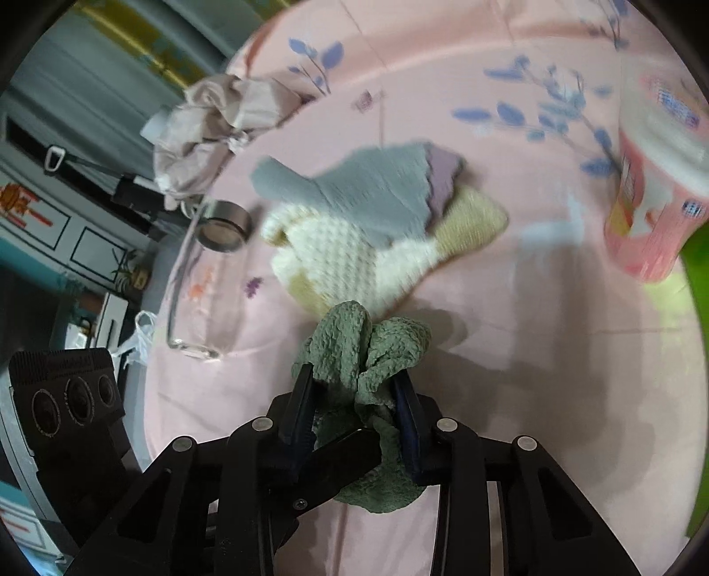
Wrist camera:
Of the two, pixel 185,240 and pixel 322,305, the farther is pixel 185,240.
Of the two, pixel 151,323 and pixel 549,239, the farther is pixel 151,323.
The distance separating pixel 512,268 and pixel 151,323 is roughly 35.3 inches.
